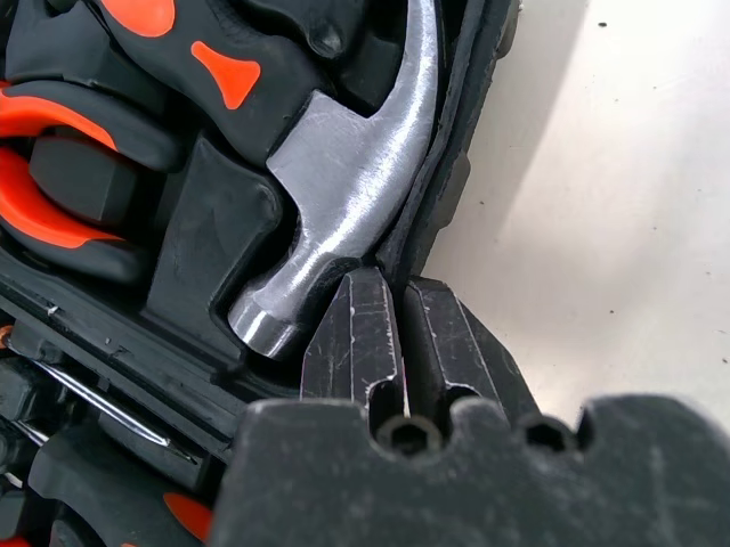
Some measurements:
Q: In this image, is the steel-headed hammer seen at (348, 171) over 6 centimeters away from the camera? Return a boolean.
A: true
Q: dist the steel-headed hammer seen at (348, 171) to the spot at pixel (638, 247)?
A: Around 7.1 centimeters, point to point.
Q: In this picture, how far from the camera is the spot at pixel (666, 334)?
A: Roughly 10.6 centimeters from the viewpoint.
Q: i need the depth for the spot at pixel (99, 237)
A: Roughly 13.0 centimeters from the viewpoint.
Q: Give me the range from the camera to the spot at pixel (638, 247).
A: Depth: 10.8 centimeters.
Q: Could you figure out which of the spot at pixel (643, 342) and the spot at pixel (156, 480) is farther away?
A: The spot at pixel (156, 480) is the more distant one.
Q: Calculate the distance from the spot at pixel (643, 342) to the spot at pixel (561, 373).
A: Roughly 2.0 centimeters.
